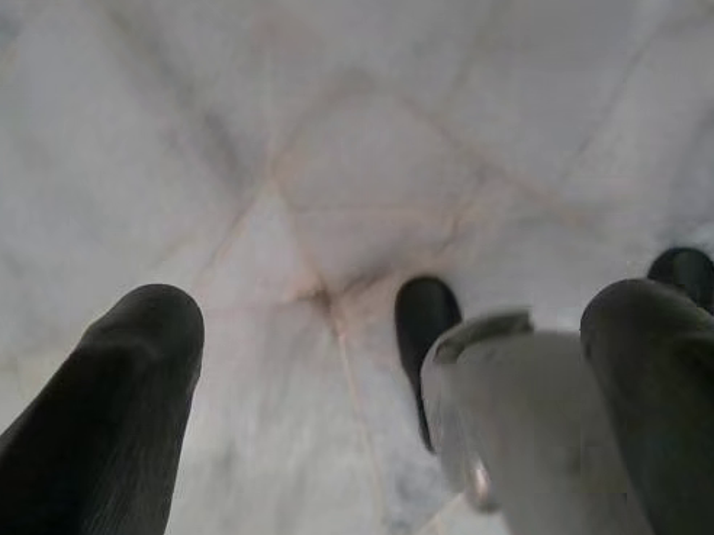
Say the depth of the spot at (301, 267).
23.9in
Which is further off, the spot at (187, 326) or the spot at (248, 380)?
the spot at (248, 380)
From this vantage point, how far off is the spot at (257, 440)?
24.6in
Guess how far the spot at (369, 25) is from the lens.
23.2in
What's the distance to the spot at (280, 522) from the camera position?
24.8in
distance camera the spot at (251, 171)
23.7in
